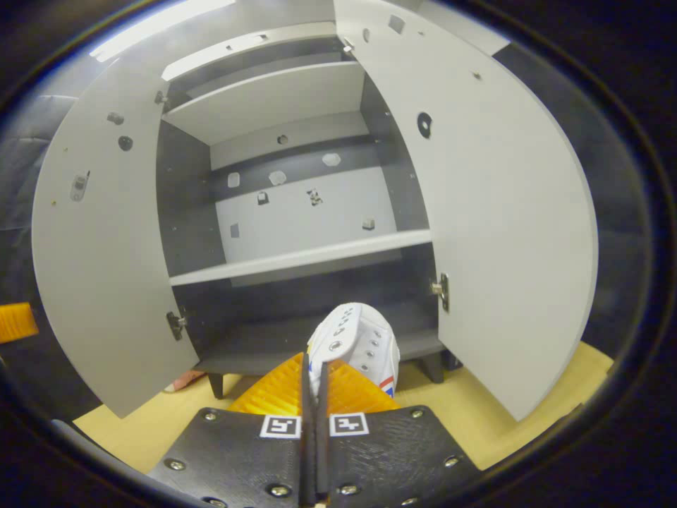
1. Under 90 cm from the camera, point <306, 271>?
yes
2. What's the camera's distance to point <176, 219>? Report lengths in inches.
16.1 in
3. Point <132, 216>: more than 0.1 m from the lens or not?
yes
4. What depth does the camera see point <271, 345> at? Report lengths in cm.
41.4 cm
